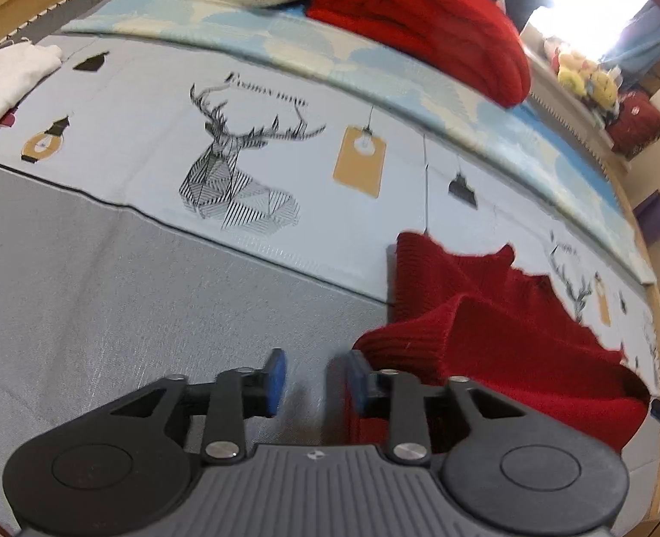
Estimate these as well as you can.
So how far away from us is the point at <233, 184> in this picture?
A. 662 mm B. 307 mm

B.

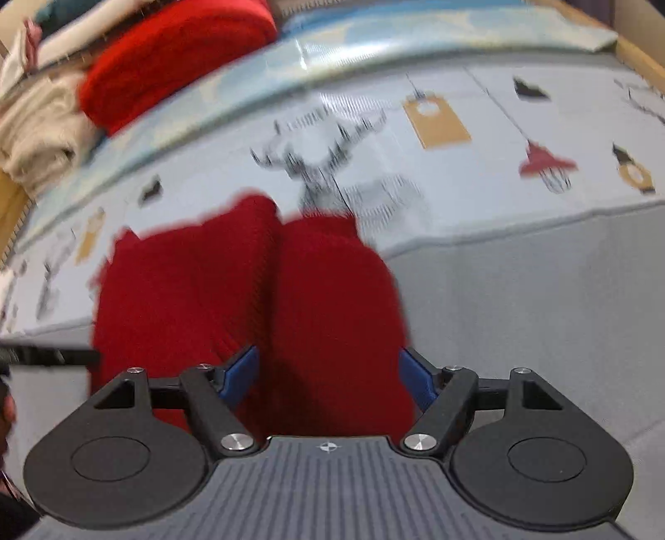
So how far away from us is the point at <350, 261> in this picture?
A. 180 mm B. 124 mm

A.

